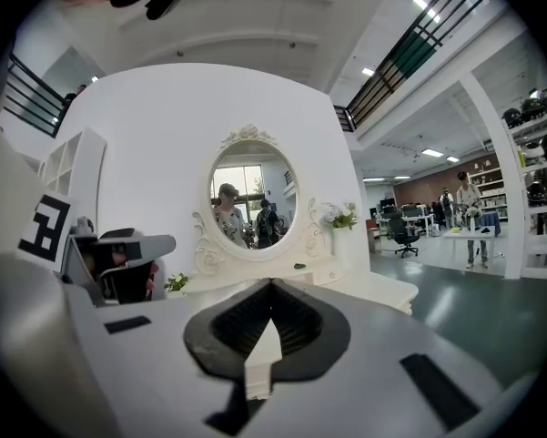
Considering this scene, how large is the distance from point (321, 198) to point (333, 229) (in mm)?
181

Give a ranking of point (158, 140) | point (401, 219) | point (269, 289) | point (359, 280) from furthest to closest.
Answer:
point (401, 219), point (158, 140), point (359, 280), point (269, 289)

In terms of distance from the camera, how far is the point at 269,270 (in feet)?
2.106

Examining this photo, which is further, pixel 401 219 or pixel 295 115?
pixel 401 219

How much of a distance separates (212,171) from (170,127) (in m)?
0.507

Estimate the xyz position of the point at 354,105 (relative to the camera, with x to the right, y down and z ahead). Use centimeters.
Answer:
(194.5, -270.5, 239.1)

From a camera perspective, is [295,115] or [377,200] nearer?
[295,115]

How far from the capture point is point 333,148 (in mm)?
787

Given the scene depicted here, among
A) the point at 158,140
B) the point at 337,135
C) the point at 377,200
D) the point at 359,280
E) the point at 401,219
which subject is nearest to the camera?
the point at 359,280

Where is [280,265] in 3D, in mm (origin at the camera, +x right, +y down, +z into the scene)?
(35, 228, 654)

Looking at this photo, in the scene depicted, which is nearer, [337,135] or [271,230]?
[271,230]

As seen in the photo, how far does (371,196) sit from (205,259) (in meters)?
5.761

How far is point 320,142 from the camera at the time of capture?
0.769m

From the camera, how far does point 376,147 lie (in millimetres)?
2484

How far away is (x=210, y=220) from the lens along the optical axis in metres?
0.604

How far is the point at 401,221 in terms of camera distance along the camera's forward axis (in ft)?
10.435

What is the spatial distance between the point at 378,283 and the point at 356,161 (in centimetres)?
392.4

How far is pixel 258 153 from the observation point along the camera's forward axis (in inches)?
27.98

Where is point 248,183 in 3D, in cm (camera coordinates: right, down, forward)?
(-12.9, -18.6, 69.7)

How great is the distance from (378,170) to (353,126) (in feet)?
7.658

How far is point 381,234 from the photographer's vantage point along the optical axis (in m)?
4.044

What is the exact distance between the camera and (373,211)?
4610 mm

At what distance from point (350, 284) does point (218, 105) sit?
49.60 inches
